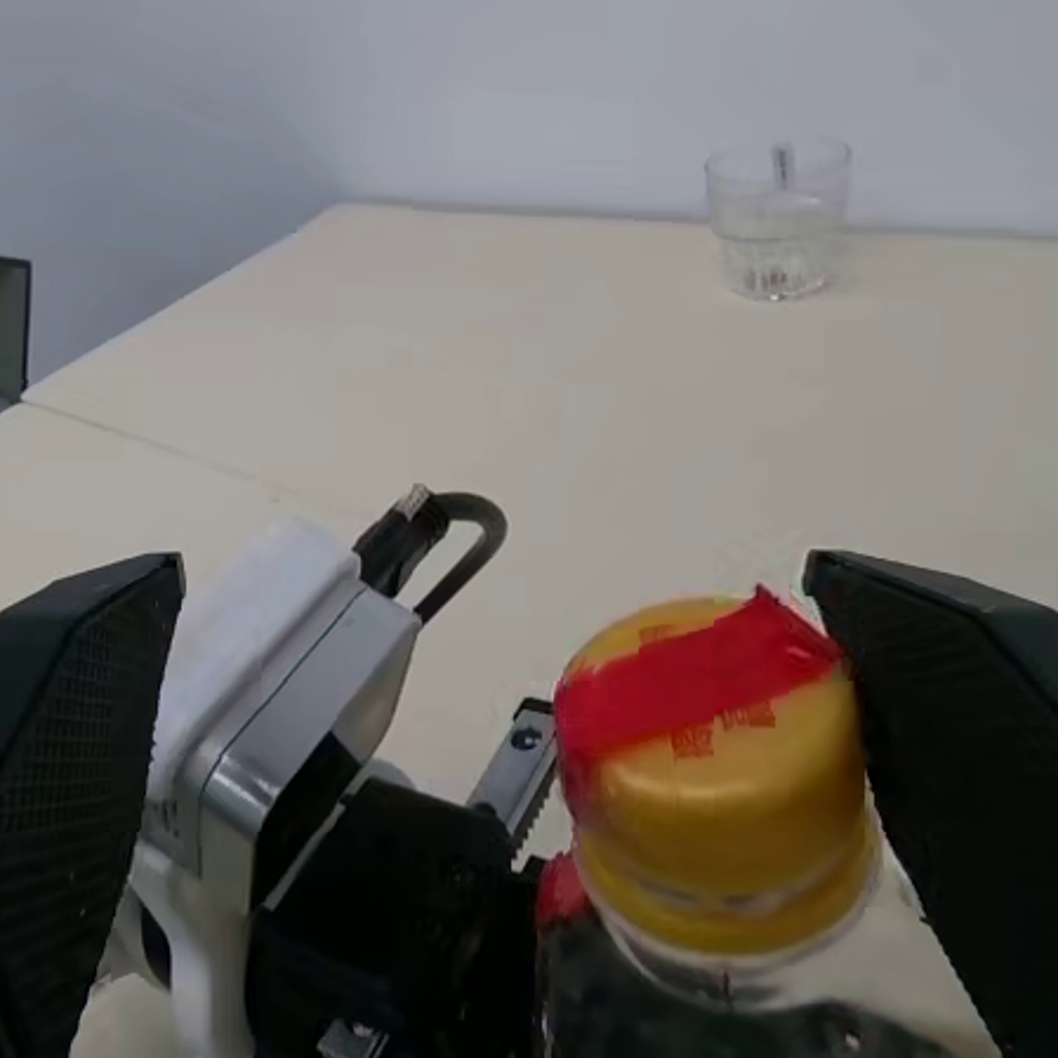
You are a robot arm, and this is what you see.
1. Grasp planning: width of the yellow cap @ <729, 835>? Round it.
Around 3 centimetres, I'd say.
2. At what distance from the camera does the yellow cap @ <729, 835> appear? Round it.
Maybe 9 centimetres.
